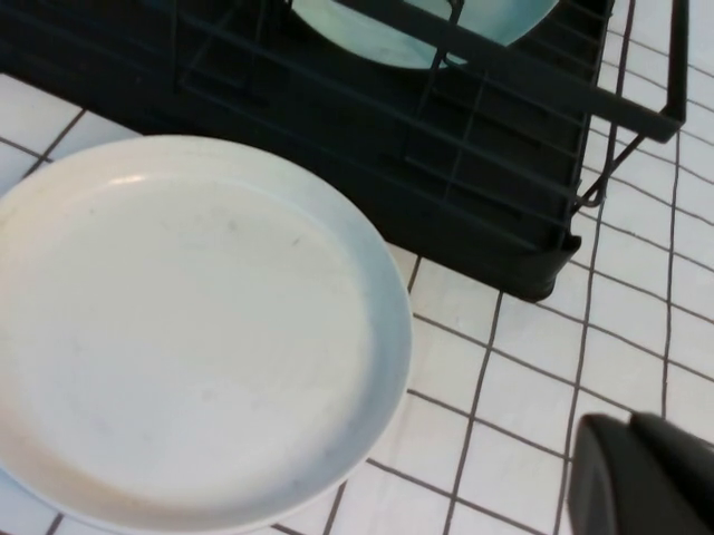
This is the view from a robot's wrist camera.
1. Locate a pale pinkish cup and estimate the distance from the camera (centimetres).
I'd need a view that shows the pale pinkish cup, and this one doesn't.
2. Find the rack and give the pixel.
469,190
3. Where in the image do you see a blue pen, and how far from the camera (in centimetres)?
The camera can't see the blue pen from here.
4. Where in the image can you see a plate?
190,323
